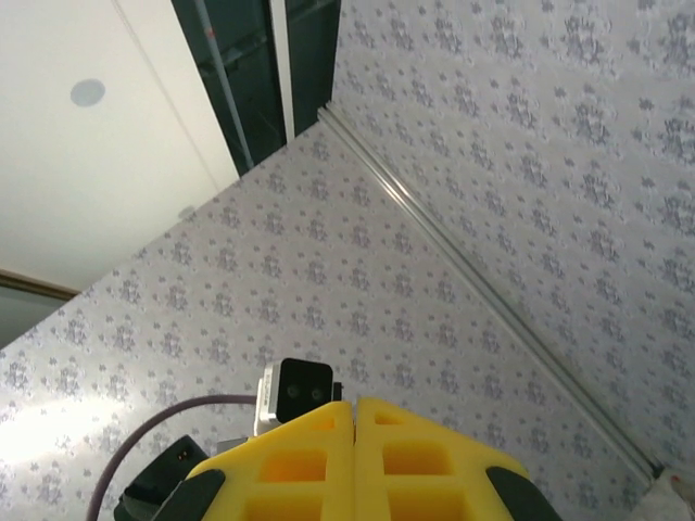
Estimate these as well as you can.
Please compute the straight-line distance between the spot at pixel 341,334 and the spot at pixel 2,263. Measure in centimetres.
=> roughly 226.7cm
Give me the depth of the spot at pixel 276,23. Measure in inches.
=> Estimated at 85.7in.
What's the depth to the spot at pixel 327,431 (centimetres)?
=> It's 7.7cm away.
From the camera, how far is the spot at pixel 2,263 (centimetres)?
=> That's 219.2cm.
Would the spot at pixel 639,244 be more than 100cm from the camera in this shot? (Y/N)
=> N.
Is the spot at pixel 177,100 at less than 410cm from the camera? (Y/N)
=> Y.
